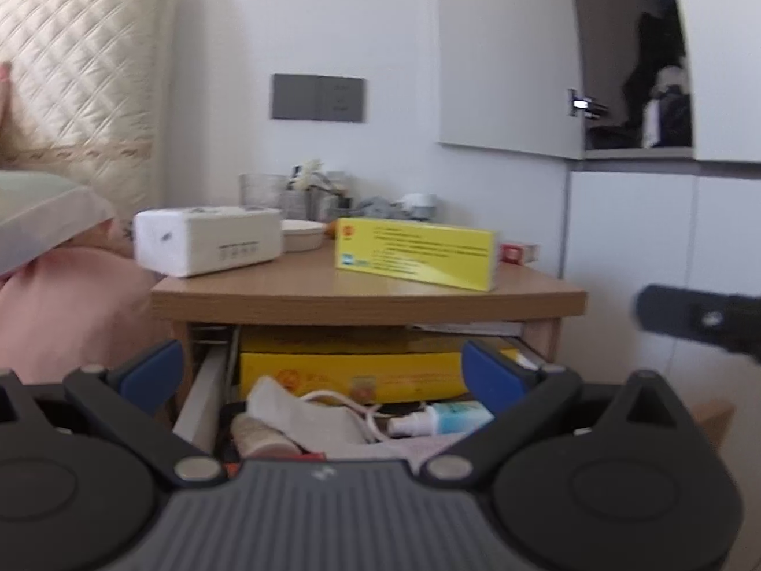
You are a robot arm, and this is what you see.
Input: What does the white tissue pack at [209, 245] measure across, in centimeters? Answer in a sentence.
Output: Edge to edge, the white tissue pack at [209, 245] spans 6.1 centimeters.
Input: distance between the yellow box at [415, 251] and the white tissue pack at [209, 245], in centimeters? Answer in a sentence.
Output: The segment joining the yellow box at [415, 251] and the white tissue pack at [209, 245] has a length of 19.2 centimeters.
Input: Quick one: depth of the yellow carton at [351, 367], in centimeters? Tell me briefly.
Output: The depth of the yellow carton at [351, 367] is 36.8 centimeters.
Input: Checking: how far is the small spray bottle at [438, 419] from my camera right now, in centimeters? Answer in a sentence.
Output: The small spray bottle at [438, 419] is at a depth of 34.7 centimeters.
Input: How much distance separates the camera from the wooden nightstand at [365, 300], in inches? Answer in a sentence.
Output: The wooden nightstand at [365, 300] appears at a camera distance of 13.6 inches.
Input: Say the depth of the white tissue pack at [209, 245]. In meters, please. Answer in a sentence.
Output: From the viewpoint of this photo, the white tissue pack at [209, 245] is 0.385 meters away.
